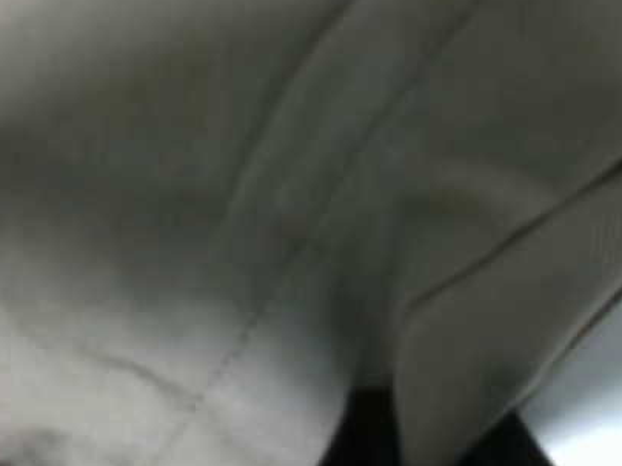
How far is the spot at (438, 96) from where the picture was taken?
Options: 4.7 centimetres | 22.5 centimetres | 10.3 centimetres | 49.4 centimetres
10.3 centimetres
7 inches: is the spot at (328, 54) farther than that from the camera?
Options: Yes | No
No
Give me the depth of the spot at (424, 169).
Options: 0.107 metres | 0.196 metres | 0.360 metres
0.107 metres
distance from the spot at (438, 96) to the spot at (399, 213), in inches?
0.6 inches
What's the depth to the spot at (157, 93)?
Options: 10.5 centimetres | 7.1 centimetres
10.5 centimetres
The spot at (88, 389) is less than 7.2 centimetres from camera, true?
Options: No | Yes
No
